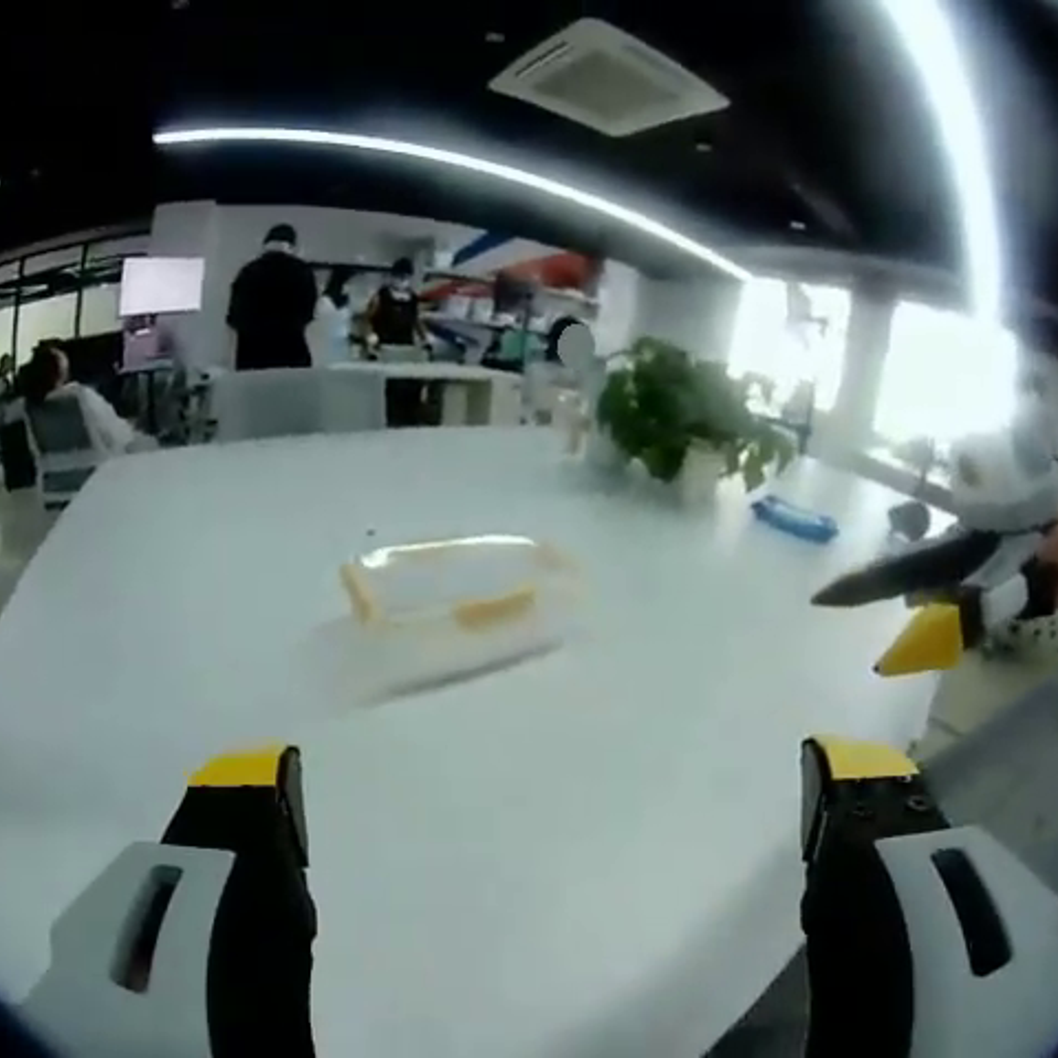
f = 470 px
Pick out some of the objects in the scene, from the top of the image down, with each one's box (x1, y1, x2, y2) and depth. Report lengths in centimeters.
1. green potted plant: [595, 337, 796, 492], 77.2 cm
2. white desk: [328, 361, 522, 425], 351.8 cm
3. blue plastic object: [752, 496, 840, 544], 82.7 cm

